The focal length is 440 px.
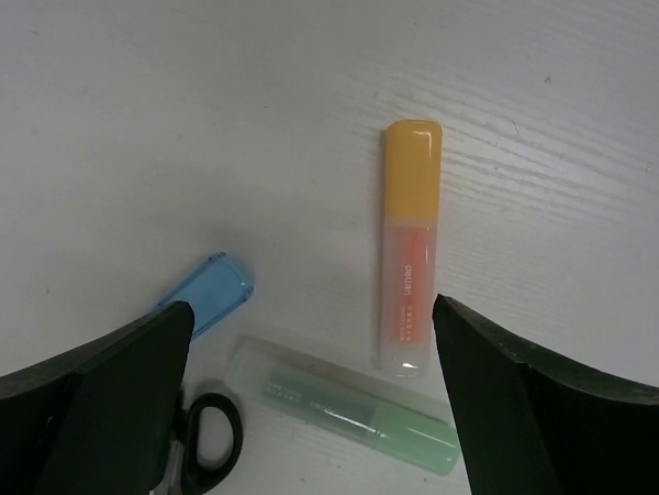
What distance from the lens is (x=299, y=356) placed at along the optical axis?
8.42 inches

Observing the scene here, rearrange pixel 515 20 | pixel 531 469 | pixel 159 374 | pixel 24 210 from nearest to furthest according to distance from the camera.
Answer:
pixel 531 469 < pixel 159 374 < pixel 515 20 < pixel 24 210

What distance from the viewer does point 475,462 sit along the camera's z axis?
109 millimetres

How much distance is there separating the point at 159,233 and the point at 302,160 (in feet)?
0.253

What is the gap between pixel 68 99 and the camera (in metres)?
0.199

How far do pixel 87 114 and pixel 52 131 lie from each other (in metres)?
0.019

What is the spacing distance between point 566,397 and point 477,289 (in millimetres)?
142

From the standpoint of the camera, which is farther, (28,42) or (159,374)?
(28,42)

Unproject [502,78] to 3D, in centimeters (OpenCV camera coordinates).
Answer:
(7.6, -7.4, 19.1)

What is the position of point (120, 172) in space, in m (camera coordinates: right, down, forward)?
(-0.099, -0.035, 0.203)

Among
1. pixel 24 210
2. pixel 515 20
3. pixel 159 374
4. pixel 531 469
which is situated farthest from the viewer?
pixel 24 210

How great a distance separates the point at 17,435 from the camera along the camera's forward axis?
2.59 inches

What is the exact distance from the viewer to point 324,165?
19.9cm

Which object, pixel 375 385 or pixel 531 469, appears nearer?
pixel 531 469

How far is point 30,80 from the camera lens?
199 mm

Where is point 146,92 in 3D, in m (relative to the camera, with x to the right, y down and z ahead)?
(-0.084, -0.071, 0.197)

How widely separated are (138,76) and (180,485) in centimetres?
20.5

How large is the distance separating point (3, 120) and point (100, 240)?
71 millimetres

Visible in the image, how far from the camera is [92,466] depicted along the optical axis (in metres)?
0.086

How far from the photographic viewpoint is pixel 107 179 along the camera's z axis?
0.670ft

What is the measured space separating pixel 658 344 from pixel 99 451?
237 millimetres

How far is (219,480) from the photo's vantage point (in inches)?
8.69

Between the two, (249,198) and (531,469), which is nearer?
(531,469)
